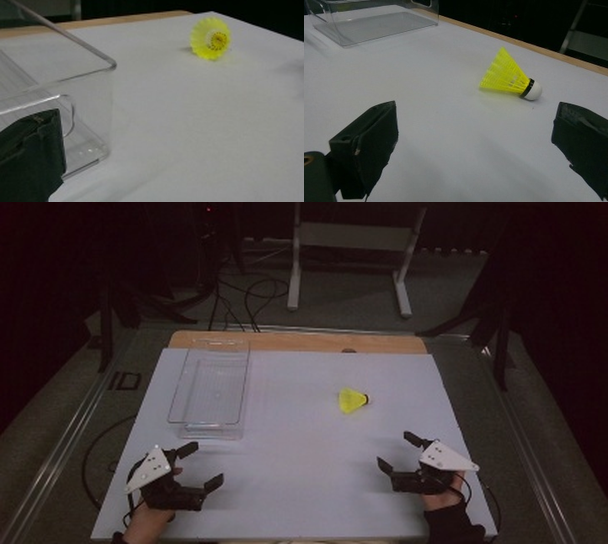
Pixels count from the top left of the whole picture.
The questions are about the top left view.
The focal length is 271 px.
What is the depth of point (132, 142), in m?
0.227
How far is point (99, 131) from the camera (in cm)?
19.1
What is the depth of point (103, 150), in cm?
20.5
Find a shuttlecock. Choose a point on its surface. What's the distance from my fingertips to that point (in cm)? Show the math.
Where the fingertips would meet: pixel (196, 126), depth: about 11.2 cm
Shuttlecock: pixel (211, 39), depth: about 42.1 cm
Forward = object depth - fingertip depth = 42.1 - 11.2 = 30.9 cm
Right of the fingertips: about 5.3 cm
Down from the fingertips: about -11.8 cm
Straight-line distance = sqrt(forward^2 + right^2 + down^2) = sqrt(30.9^2 + 5.3^2 + (-11.8)^2) = 33.5 cm
